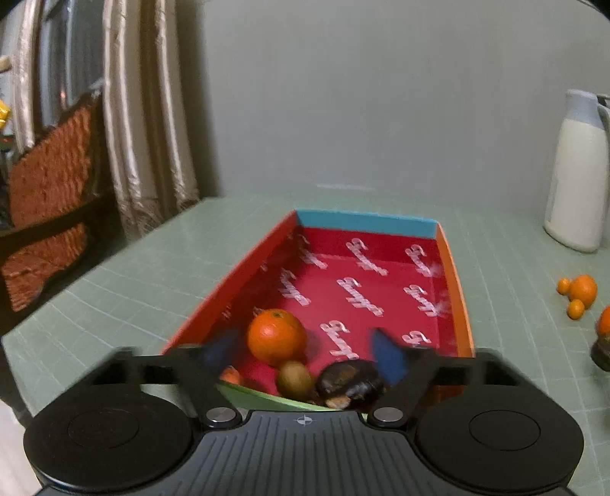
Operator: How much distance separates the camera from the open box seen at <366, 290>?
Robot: 28 centimetres
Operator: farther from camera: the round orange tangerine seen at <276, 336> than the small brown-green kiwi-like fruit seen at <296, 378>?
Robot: yes
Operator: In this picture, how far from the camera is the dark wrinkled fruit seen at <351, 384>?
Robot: 15 centimetres
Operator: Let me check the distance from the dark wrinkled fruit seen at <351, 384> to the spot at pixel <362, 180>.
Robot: 47 centimetres
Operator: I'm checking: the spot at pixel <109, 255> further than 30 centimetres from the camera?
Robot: yes
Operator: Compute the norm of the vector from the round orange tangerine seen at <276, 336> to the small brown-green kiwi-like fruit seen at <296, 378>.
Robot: 4 centimetres
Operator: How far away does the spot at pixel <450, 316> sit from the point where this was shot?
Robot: 19 centimetres
